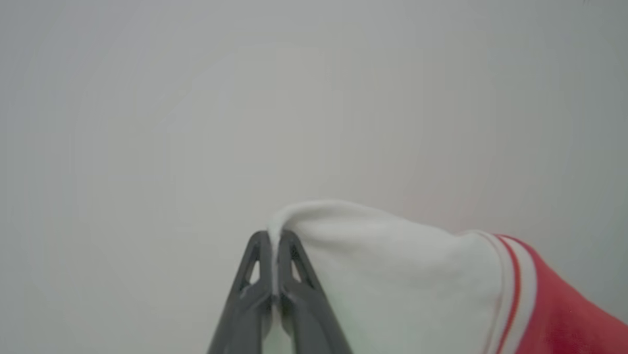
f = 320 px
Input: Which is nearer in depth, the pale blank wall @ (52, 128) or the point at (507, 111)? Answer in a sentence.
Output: It's the pale blank wall @ (52, 128).
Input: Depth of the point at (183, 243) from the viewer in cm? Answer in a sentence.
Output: It's about 23.7 centimetres away.
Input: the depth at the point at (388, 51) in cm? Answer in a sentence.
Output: The depth is 24.8 centimetres.
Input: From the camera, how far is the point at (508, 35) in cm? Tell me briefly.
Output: Looks like 26.1 centimetres.
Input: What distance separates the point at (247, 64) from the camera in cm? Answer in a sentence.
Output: I'd say 23.4 centimetres.
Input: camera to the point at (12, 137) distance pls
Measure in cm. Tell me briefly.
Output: Around 20.7 centimetres.
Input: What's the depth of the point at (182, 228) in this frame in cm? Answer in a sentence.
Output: The point at (182, 228) sits about 23.6 centimetres away.
